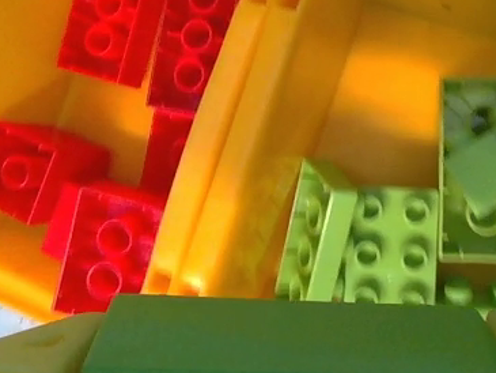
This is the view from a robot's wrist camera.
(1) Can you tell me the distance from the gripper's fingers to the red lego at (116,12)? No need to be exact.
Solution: 7 inches.
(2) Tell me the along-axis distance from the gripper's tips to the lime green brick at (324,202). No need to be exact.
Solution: 3 inches.
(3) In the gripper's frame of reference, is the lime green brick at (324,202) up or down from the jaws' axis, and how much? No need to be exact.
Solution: Down: 1 inch.
